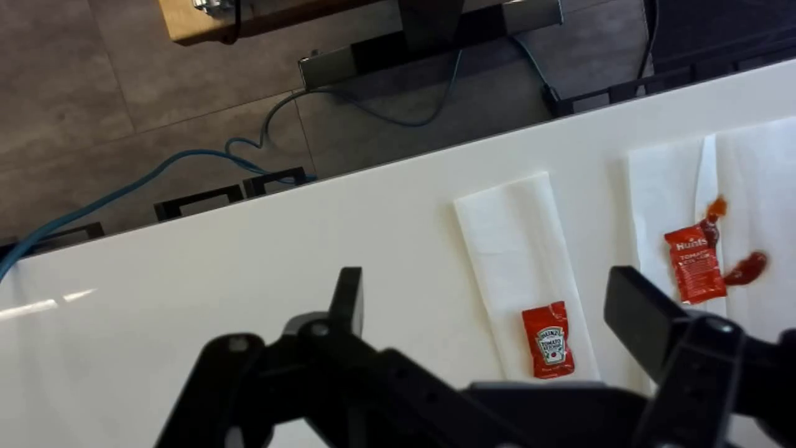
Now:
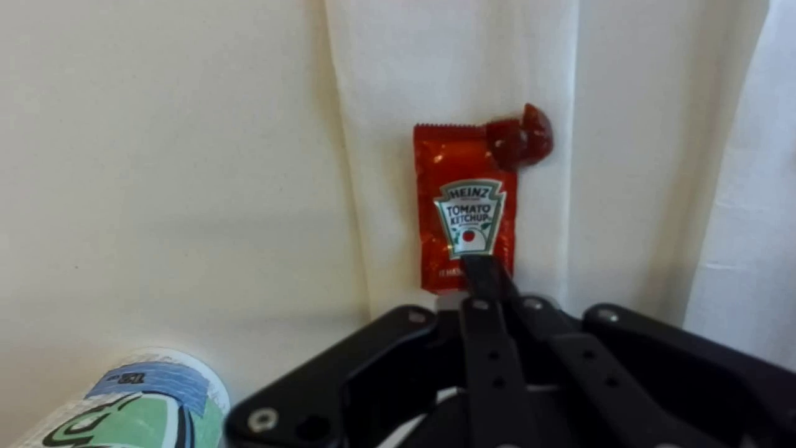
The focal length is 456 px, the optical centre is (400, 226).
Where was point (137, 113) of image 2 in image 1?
[406, 325]
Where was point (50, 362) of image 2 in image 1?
out of view
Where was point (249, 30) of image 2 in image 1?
[451, 288]
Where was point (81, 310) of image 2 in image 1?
hidden
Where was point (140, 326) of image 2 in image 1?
hidden
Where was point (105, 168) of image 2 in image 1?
hidden
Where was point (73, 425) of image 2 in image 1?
out of view
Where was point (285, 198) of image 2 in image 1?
[469, 348]
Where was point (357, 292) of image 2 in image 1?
hidden
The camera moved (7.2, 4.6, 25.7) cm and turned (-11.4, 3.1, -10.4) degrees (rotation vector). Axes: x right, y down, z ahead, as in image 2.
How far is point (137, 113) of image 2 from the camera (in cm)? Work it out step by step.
Match in image 1: (406, 325)
Lens distortion: small
With the camera's turn undone = (406, 325) rotated by (11.4, -3.1, 10.4) degrees = (372, 231)
Shift in x = 372 - 137 = 235 px
Pixels from centre = 372 - 400 = -28 px
Depth = (focal length * move right - pixels from centre * move ahead) / shift = (456 * 7.2 - (-28) * 25.7) / 235 = (3283.2 - (-719.6)) / 235 = 4002.8 / 235 = 17.0 cm
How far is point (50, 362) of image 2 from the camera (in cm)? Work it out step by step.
Match in image 1: out of view, so can't triangulate
Depth by eye: about 22.0 cm
